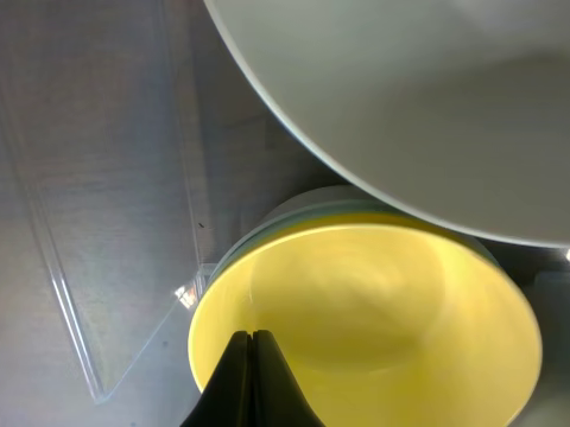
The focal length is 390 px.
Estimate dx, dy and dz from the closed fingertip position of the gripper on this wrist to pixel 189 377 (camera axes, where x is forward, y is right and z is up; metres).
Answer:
(0.156, -0.056, -0.075)

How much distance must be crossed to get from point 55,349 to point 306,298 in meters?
0.185

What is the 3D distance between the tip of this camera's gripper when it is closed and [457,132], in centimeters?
9.5

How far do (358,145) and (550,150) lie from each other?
6.1 centimetres

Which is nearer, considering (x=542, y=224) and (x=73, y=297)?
(x=542, y=224)

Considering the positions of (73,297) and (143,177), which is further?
(73,297)

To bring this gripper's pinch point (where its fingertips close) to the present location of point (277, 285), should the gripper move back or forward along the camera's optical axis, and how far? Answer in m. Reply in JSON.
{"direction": "forward", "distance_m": 0.096}

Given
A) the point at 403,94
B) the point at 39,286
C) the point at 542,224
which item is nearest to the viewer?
the point at 542,224

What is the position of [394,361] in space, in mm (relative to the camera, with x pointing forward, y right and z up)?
(195, 54, -73)

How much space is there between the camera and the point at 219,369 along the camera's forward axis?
7.2cm

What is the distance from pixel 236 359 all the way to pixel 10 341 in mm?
260

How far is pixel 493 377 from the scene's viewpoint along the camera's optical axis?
15.3 centimetres

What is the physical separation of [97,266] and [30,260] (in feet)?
0.145

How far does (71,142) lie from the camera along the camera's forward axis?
7.39 inches

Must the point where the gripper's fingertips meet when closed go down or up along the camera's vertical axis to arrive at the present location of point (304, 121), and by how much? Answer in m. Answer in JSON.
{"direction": "up", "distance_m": 0.058}

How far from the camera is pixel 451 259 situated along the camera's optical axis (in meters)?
0.174

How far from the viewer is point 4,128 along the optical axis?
18.7cm

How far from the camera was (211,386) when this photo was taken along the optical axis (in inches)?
2.57

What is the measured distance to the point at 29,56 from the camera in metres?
0.171

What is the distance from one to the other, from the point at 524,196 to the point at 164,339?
0.209 meters

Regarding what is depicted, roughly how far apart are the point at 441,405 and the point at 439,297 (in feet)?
0.153

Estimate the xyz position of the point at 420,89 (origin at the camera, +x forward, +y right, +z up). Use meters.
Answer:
(0.138, 0.047, 0.043)

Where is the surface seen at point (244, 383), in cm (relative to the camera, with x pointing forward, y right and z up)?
(6.7, -0.7, -3.0)

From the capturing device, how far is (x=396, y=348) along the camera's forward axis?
196 mm

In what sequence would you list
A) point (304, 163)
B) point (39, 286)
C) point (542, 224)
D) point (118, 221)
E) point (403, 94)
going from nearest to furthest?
point (542, 224)
point (403, 94)
point (304, 163)
point (118, 221)
point (39, 286)

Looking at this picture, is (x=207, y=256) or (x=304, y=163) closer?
(x=304, y=163)

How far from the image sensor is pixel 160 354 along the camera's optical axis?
244 mm
